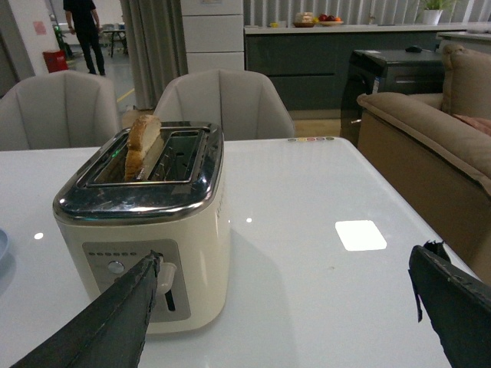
- left or right the bread near column 146, row 142: left
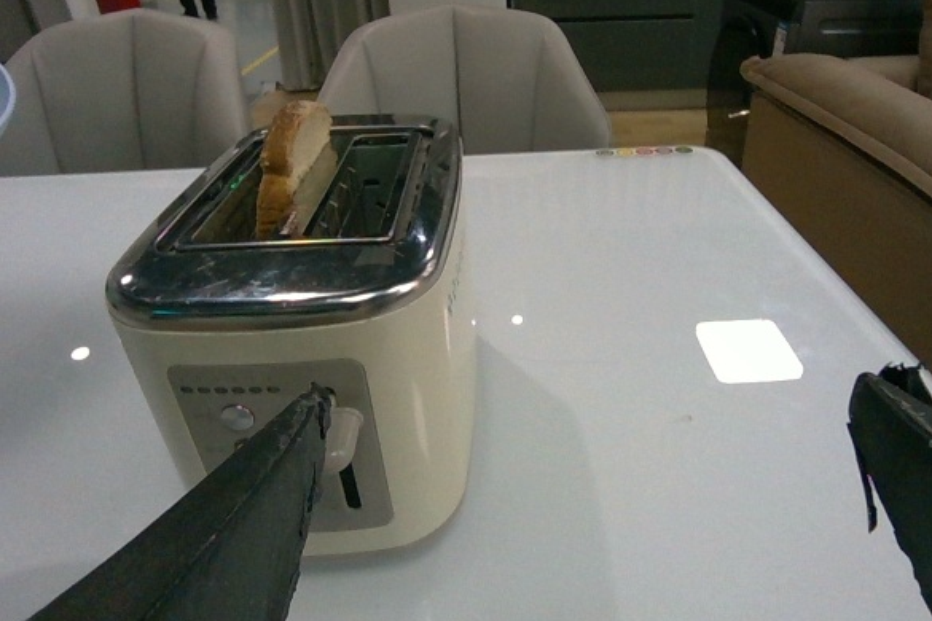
- left or right the toaster: left
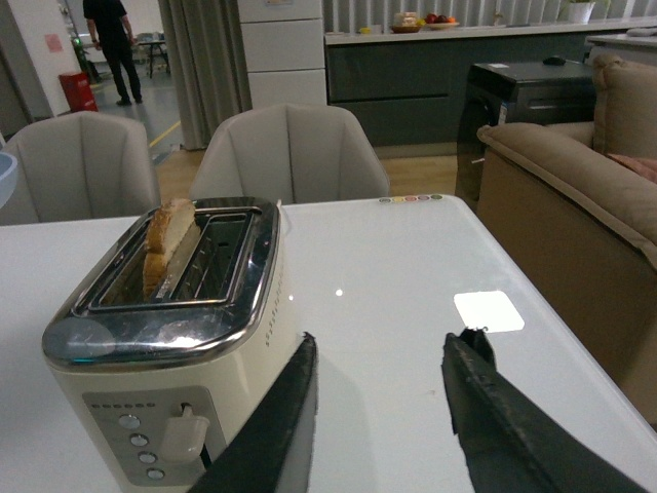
- left or right the toaster: left
